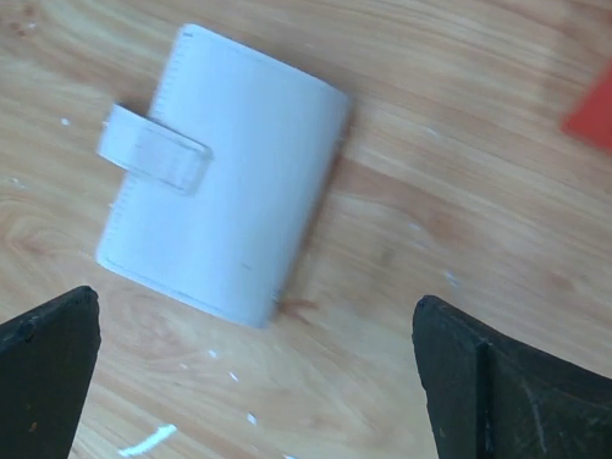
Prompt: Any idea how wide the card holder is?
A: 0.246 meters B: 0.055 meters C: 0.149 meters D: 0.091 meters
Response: D: 0.091 meters

